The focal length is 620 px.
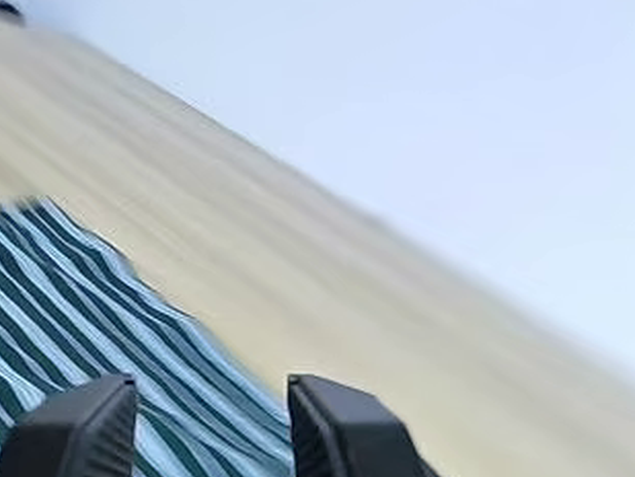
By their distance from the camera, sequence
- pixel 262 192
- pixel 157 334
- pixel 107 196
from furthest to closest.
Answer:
pixel 262 192
pixel 107 196
pixel 157 334

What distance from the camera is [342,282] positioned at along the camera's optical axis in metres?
0.547

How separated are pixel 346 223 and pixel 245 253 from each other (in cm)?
21.8

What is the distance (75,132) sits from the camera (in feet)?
1.986

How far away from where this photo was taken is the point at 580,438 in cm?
46.9

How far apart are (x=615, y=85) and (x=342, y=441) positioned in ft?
2.110

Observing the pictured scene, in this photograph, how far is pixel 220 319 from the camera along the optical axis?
1.307ft

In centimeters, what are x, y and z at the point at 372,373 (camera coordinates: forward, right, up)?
(42.1, 3.7, -9.0)

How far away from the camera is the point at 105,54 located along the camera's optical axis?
946 millimetres

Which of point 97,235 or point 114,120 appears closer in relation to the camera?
point 97,235

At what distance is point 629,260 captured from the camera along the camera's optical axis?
64.4cm

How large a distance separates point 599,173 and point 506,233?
0.318ft

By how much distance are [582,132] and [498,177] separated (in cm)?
8.2

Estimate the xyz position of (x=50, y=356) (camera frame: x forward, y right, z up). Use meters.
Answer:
(0.291, -0.133, -0.058)

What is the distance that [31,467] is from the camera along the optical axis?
0.063 metres

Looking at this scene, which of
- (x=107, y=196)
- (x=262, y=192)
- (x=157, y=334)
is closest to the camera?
(x=157, y=334)

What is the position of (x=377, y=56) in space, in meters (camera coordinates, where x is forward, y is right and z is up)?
(0.752, 0.062, 0.198)

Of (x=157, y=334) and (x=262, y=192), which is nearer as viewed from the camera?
(x=157, y=334)

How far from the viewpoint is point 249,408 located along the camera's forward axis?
0.327 m

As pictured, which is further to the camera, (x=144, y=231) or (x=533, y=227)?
(x=533, y=227)

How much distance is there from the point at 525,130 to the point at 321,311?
326 millimetres

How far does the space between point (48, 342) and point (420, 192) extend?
51.6 cm

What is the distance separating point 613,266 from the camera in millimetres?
650
